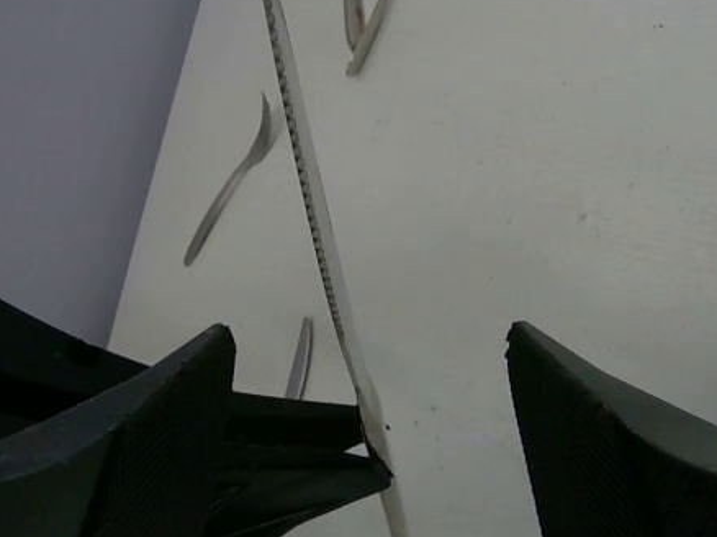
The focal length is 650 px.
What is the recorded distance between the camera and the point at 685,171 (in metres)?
0.27

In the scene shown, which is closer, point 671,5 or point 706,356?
point 706,356

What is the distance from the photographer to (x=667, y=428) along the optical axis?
0.08m

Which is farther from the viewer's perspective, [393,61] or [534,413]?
[393,61]

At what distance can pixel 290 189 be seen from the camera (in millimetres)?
509

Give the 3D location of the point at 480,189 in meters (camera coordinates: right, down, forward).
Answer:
(0.069, -0.045, 0.360)

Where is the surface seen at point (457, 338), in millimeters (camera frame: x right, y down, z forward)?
(55, 38, 355)

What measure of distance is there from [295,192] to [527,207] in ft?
0.72

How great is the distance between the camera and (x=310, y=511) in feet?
0.54

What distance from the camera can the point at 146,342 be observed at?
0.66m

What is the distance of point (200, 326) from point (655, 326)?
0.41 metres

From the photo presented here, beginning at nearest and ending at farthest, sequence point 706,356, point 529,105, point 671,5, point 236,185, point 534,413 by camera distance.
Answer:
point 534,413 → point 706,356 → point 671,5 → point 529,105 → point 236,185

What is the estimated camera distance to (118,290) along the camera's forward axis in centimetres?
77.9

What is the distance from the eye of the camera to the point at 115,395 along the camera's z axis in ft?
0.34

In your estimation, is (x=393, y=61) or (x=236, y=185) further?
(x=236, y=185)

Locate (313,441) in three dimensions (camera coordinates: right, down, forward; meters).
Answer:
(-0.012, 0.045, 0.168)

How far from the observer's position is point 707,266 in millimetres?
260

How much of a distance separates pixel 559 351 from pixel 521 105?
25.2 cm

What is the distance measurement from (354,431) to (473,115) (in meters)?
0.25

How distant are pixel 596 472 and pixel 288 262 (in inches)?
16.18

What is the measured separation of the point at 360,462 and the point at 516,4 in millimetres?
295

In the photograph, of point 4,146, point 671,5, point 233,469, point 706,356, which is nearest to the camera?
point 233,469

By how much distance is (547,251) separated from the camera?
0.32m
